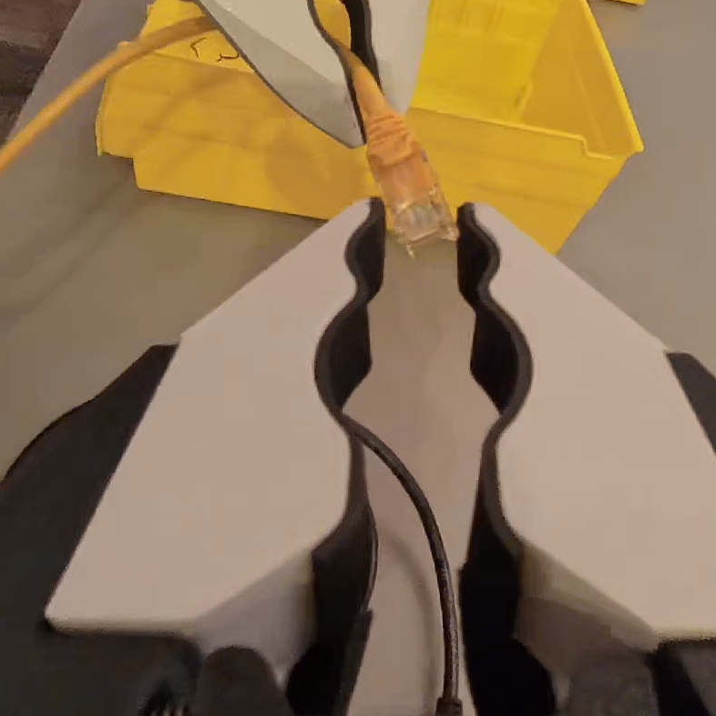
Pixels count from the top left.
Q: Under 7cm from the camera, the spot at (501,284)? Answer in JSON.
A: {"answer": false}
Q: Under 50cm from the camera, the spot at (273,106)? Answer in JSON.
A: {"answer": true}
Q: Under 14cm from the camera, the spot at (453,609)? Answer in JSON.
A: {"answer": false}
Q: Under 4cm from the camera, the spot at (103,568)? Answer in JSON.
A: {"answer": false}
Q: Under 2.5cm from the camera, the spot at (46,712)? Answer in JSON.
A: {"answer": false}
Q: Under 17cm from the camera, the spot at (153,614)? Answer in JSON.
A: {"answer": true}
